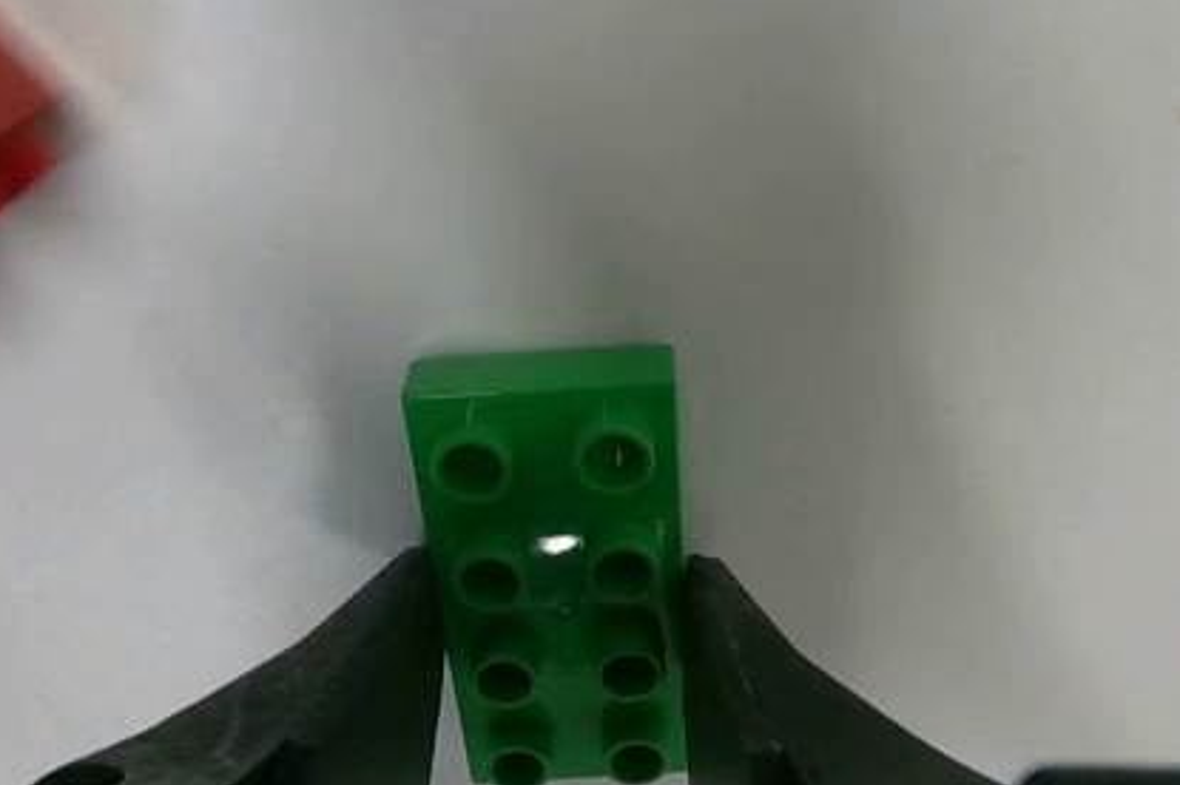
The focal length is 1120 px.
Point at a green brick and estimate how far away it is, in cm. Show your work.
Pixel: (544, 456)
Endpoints: (439, 575), (683, 562)
Apparent span = √((683 - 439)² + (575 - 562)²) = 244 px
Real span ≈ 3.0 cm
Distance = focal length · real span / apparent span = 1120 · 3.0 / 244 = 13.8 cm
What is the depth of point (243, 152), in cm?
12.0
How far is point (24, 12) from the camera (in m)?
0.112
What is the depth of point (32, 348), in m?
0.129
